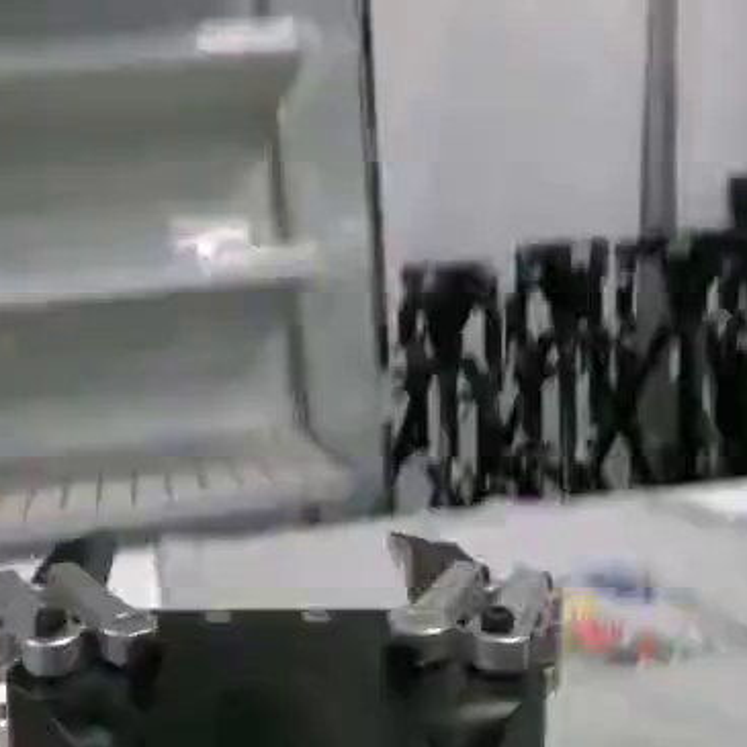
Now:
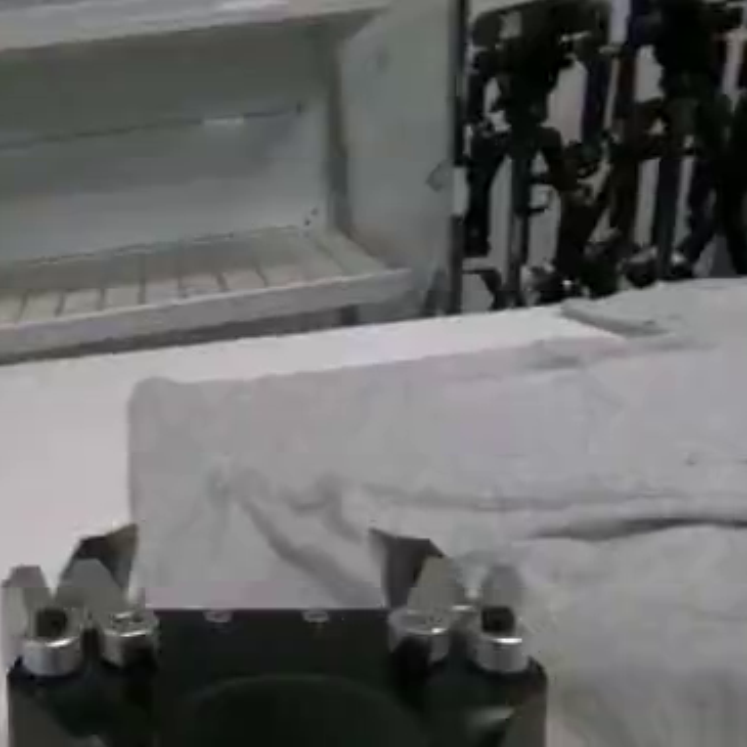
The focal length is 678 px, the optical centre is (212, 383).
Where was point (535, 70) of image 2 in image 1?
[451, 310]
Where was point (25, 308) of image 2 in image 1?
[32, 500]
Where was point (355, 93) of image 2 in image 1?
[309, 325]
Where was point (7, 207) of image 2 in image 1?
[17, 408]
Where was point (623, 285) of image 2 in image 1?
[541, 480]
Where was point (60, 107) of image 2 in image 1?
[68, 329]
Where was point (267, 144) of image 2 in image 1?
[239, 359]
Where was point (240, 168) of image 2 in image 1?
[217, 378]
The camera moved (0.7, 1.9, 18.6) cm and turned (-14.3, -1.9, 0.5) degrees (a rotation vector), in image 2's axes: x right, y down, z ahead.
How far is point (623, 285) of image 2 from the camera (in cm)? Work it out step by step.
Same point in image 1: (541, 480)
Lens distortion: small
With the camera's turn undone = (541, 480) rotated by (14.3, 1.9, -0.5) degrees = (568, 307)
Disparity in x = 568 - 623 = -55 px
Pixels from centre = 568 - 212 = 356 px
Depth = (focal length × move right - pixels from centre × move ahead) / disparity = (678 × 0.7 - 356 × 18.6) / (-55) = (474.6 - 6621.6) / (-55) = -6147 / (-55) = 111.8 cm
